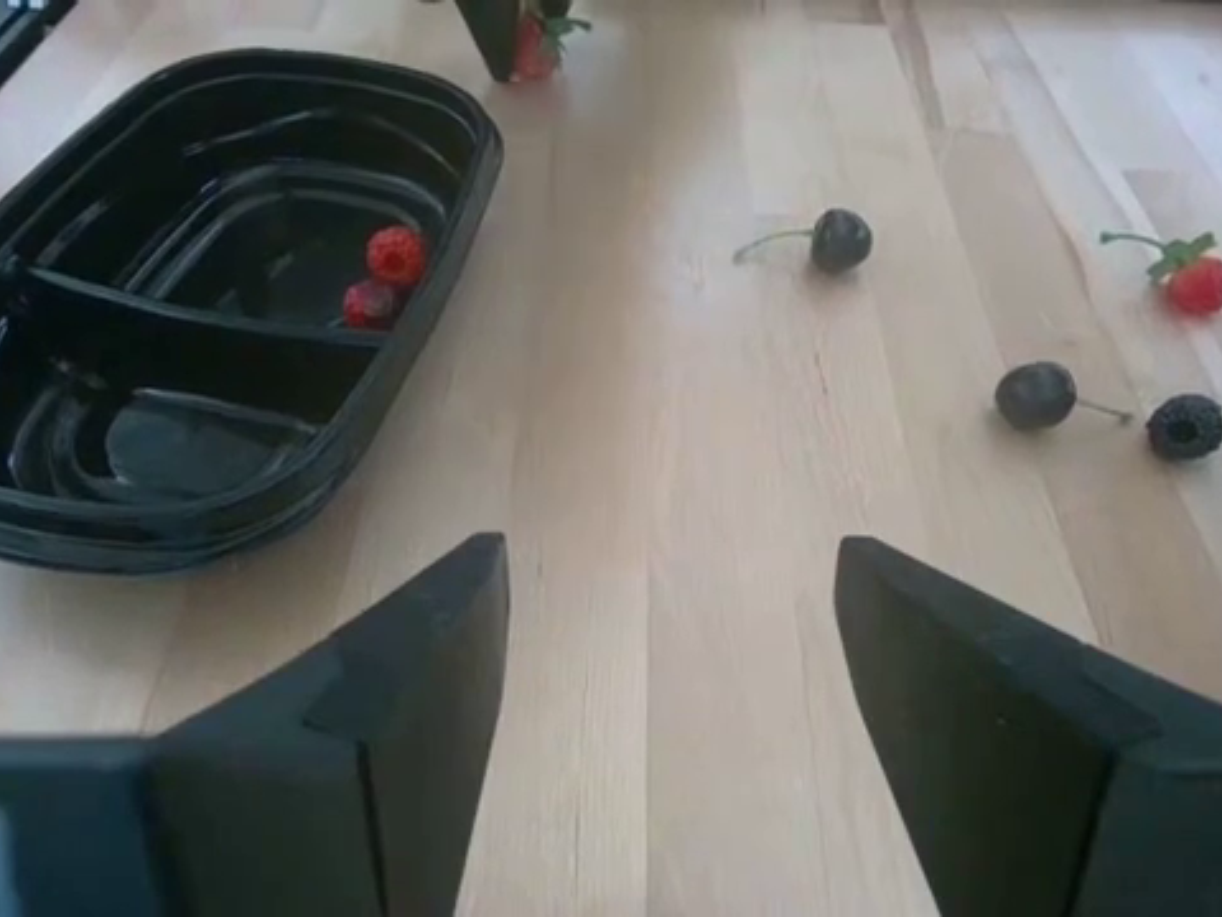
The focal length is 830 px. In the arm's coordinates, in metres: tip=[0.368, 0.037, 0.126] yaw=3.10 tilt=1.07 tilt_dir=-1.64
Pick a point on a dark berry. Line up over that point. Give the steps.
Dark berry: at (1185, 424)
Where the gripper would land: (607, 877)
Error right in the picture ≈ 0.209 m
Error up in the picture ≈ 0.145 m
Picture right, in the arm's axes = (cos(yaw), sin(yaw)) = (cos(3.10), sin(3.10)) = (-0.999, 0.042)
Picture up, in the arm's axes = (-sin(yaw), cos(yaw)) = (-0.042, -0.999)
Move = error right × picture right + error up × picture up = 0.209 × (-0.999, 0.042) + 0.145 × (-0.042, -0.999) = (-0.215, -0.136) m
New position = tip + move = (0.368, 0.037) + (-0.215, -0.136) = (0.153, -0.099) m
Distance to move = √((-0.215)² + (-0.136)²) = 0.254 m
Already lined up (within 0.02 m)? 0.254 ≥ 0.02, so no
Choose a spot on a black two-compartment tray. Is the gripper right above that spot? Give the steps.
Black two-compartment tray: at (120, 385)
Where the gripper would land: (607, 877)
Error right in the picture ≈ -0.169 m
Error up in the picture ≈ 0.149 m
Picture right, in the arm's axes = (cos(yaw), sin(yaw)) = (cos(3.10), sin(3.10)) = (-0.999, 0.042)
Picture up, in the arm's axes = (-sin(yaw), cos(yaw)) = (-0.042, -0.999)
Move = error right × picture right + error up × picture up = -0.169 × (-0.999, 0.042) + 0.149 × (-0.042, -0.999) = (0.163, -0.156) m
New position = tip + move = (0.368, 0.037) + (0.163, -0.156) = (0.531, -0.119) m
Distance to move = √(0.163² + (-0.156)²) = 0.226 m
Lined up (within 0.02 m)? 0.226 ≥ 0.02, so no
